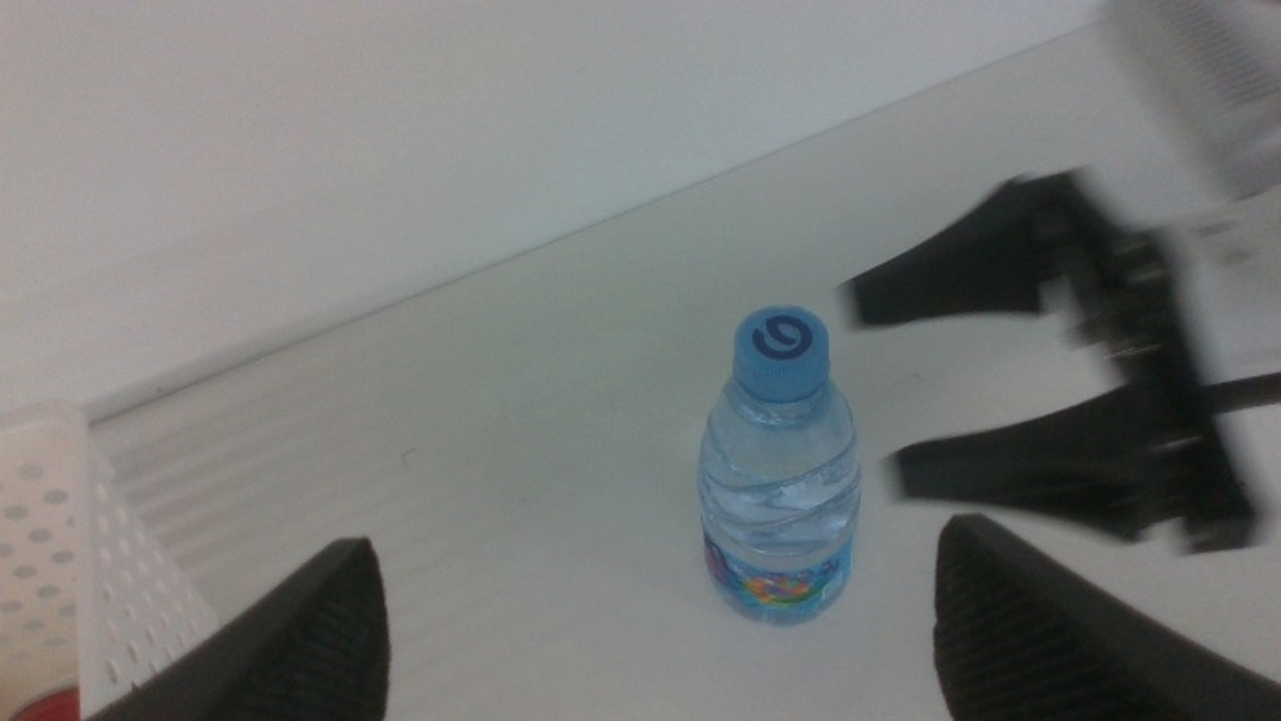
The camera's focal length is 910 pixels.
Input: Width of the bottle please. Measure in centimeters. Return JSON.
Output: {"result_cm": 6.1}
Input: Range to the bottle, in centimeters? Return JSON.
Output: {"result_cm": 33.1}
